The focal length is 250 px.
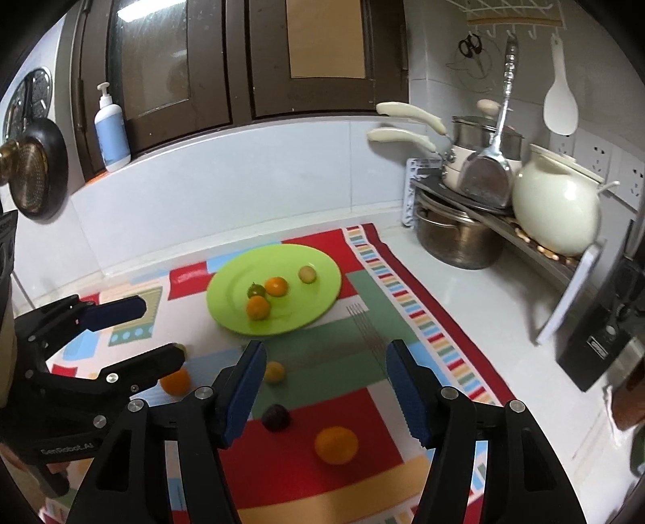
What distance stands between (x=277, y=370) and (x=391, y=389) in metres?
0.132

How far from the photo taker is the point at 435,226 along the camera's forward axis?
415mm

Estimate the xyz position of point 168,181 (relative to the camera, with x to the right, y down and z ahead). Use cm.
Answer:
(-28.4, -17.2, 35.8)

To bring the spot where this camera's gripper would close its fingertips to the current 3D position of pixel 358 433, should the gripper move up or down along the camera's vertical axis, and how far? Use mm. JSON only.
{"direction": "down", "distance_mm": 124}

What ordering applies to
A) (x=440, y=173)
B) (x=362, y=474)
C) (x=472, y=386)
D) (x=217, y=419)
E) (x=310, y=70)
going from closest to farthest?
(x=217, y=419) → (x=362, y=474) → (x=472, y=386) → (x=310, y=70) → (x=440, y=173)

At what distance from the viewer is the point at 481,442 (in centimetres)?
18.4

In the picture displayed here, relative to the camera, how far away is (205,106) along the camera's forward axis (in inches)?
13.83

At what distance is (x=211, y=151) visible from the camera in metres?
0.359

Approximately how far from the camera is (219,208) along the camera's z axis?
1.398ft

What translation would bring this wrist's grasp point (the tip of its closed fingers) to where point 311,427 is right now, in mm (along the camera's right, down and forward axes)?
(-16, 120, 97)

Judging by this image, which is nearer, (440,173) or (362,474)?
(362,474)

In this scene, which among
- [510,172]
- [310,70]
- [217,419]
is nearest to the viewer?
[217,419]

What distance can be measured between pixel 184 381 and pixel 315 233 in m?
0.367

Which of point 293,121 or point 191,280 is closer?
point 293,121

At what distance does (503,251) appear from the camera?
18.55 inches

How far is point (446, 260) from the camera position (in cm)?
43.4

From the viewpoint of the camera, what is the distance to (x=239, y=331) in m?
0.310

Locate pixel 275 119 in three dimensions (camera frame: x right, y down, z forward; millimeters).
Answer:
(-99, -311, 412)

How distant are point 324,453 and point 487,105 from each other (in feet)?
1.807

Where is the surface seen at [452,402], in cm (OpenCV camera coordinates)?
(4.2, 4.2, 6.8)

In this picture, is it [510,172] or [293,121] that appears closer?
[510,172]

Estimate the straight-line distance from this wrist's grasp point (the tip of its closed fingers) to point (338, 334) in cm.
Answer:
20.1

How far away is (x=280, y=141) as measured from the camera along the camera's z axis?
390 mm

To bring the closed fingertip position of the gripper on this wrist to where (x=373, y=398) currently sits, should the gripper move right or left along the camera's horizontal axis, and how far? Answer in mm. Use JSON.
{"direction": "right", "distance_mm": 51}

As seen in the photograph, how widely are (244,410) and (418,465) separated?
0.208 meters

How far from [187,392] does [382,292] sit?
0.317m

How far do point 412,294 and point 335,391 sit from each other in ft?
0.655
